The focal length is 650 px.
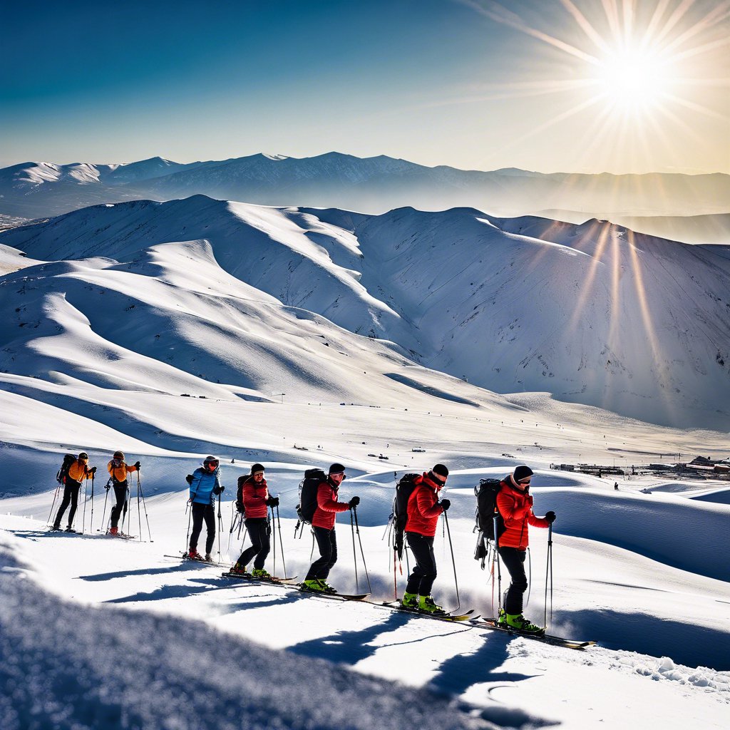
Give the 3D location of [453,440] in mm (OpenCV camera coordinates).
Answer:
(7890, 6740, 58188)

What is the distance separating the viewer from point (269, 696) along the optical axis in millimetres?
4691

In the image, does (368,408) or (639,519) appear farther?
(368,408)

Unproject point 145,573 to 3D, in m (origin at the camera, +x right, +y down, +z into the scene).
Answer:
(-3.36, 3.18, 9.91)

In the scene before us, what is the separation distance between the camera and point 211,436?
134ft

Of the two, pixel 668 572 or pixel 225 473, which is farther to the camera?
pixel 225 473

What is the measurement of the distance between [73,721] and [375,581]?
920 cm

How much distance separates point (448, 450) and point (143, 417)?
77.4 feet

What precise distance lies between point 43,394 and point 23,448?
1935cm

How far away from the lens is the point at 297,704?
4.64 meters

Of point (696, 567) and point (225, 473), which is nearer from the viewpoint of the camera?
point (696, 567)

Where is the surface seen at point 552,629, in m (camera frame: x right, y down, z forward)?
(3.03, 4.27, 10.48)

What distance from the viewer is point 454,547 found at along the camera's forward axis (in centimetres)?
1647

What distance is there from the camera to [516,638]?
8508 millimetres

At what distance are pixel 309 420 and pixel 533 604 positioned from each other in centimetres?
4843

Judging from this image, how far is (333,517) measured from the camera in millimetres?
10609

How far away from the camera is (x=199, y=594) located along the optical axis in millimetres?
8531

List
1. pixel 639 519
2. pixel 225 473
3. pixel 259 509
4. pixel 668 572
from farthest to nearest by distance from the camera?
pixel 225 473
pixel 639 519
pixel 668 572
pixel 259 509

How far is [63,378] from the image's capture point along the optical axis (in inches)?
2283

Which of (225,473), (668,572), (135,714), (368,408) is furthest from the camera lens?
(368,408)

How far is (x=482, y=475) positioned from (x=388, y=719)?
80.5ft

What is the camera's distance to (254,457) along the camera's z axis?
34.7 m

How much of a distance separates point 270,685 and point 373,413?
64.0m
